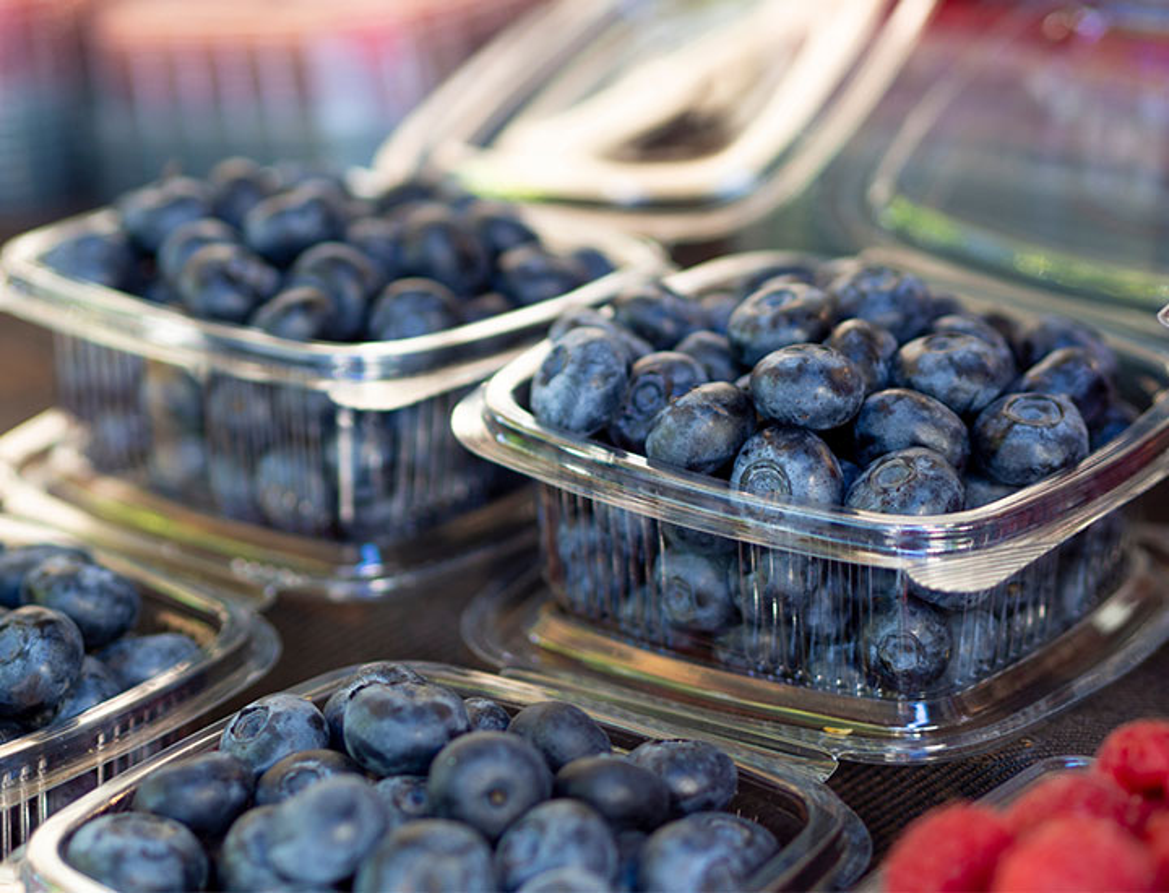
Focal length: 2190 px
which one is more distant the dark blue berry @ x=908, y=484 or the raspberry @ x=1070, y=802 The dark blue berry.
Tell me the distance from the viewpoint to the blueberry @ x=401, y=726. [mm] 307 mm.
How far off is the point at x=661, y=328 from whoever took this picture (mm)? 391 mm.
